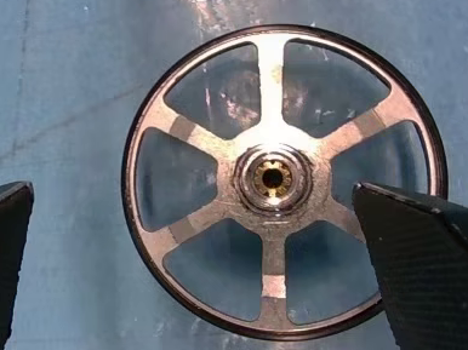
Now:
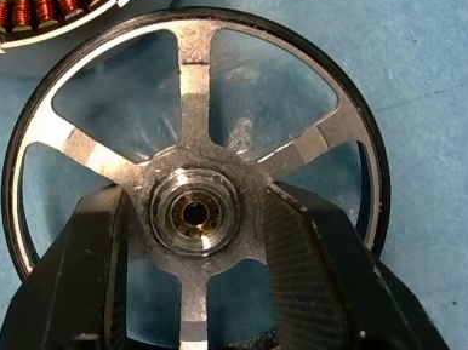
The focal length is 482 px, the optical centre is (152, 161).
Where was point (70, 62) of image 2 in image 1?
moved
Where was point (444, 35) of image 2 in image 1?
out of view
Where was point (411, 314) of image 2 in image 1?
on the gripper
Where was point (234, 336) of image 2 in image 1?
moved
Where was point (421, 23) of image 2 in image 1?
out of view
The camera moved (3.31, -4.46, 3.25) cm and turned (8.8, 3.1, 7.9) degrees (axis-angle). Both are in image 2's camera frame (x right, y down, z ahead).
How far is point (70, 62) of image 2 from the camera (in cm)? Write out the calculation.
Same point in image 1: it moved, so can't triangulate
Depth ≈ 11.2 cm
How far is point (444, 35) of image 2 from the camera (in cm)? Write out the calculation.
Same point in image 1: out of view, so can't triangulate
Depth ≈ 12.0 cm
